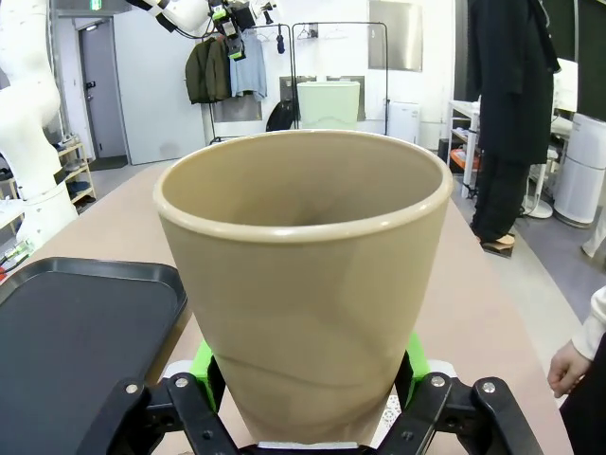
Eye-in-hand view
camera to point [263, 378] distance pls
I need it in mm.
89 mm
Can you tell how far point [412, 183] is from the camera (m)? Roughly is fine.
0.10 m
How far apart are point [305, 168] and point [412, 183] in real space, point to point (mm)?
42 mm
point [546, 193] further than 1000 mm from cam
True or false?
True
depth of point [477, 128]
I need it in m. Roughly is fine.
2.35 m
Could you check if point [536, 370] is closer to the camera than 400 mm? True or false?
True
